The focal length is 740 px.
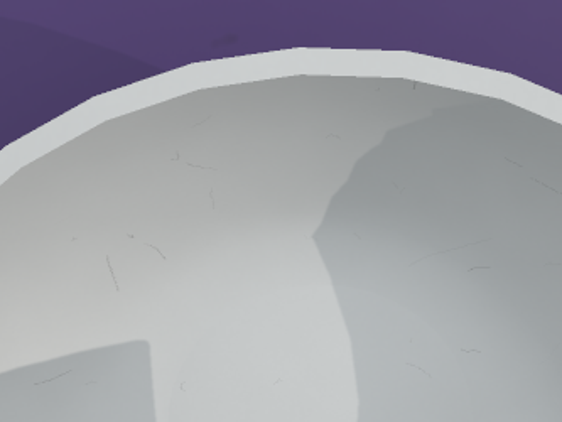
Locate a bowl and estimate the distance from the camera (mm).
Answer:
[328, 362], 133 mm

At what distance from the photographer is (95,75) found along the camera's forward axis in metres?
0.126

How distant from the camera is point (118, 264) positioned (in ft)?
0.396

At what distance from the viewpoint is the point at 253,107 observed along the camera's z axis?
95 millimetres

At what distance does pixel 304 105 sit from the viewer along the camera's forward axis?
9.6cm

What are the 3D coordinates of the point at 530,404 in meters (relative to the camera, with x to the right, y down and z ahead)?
(0.045, 0.035, 0.132)

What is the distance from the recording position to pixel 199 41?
0.409 feet

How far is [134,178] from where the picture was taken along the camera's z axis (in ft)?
0.347

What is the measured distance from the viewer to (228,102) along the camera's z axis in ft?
0.301

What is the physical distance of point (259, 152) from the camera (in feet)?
0.355
